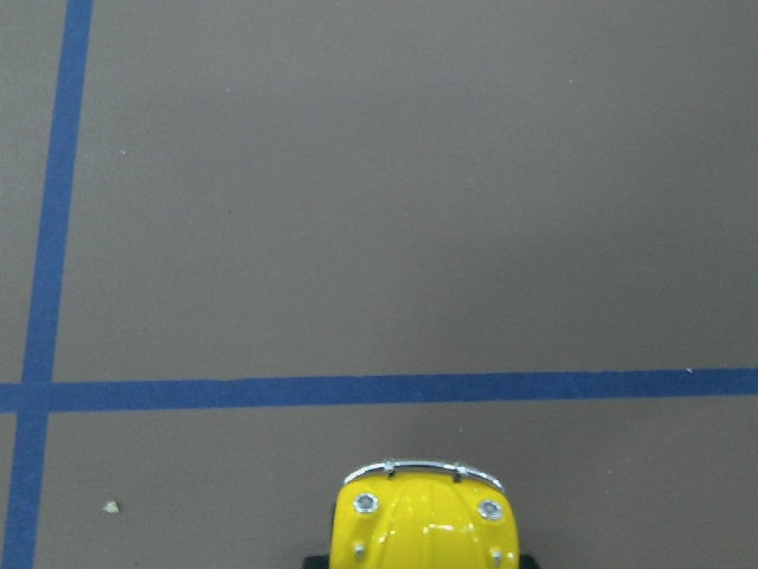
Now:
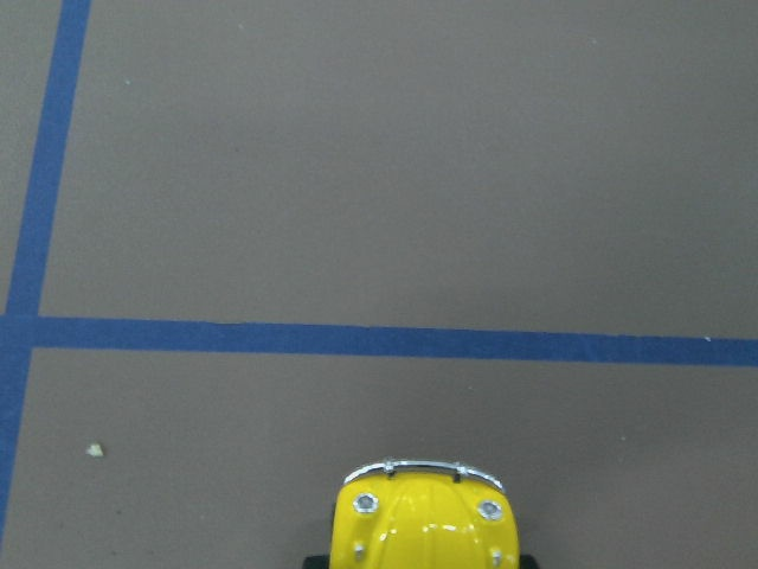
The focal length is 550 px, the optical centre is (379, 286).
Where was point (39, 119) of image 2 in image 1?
[43, 192]
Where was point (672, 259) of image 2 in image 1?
[652, 293]
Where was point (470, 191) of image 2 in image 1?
[454, 238]
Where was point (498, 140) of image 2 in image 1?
[479, 186]
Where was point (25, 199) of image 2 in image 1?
[34, 271]
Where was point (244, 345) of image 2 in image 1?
[245, 400]
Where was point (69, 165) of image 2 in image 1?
[73, 235]
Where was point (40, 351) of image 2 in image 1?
[56, 416]
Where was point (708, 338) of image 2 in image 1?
[690, 370]
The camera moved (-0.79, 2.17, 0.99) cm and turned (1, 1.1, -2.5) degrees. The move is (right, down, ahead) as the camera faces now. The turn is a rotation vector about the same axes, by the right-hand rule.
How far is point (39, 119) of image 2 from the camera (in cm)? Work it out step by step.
Same point in image 1: (43, 192)
Lens distortion: small
With the camera's turn undone = (43, 192) rotated by (-1, -1.1, 2.5) degrees = (34, 186)
Disparity in y = 186 - 119 = 67 px
Pixels from centre = 186 - 286 = -100 px
Depth = (focal length × move down - pixels from centre × move ahead) / disparity = (550 × 2.17 - (-100) × 0.99) / 67 = (1193.5 - (-99)) / 67 = 1292.5 / 67 = 19.3 cm
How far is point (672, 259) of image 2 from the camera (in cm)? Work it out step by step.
Same point in image 1: (652, 293)
Lens distortion: small
With the camera's turn undone = (652, 293) rotated by (-1, -1.1, 2.5) degrees = (638, 314)
Disparity in y = 314 - 259 = 55 px
Pixels from centre = 314 - 286 = 28 px
Depth = (focal length × move down - pixels from centre × move ahead) / disparity = (550 × 2.17 - 28 × 0.99) / 55 = (1193.5 - 27.72) / 55 = 1165.78 / 55 = 21.2 cm
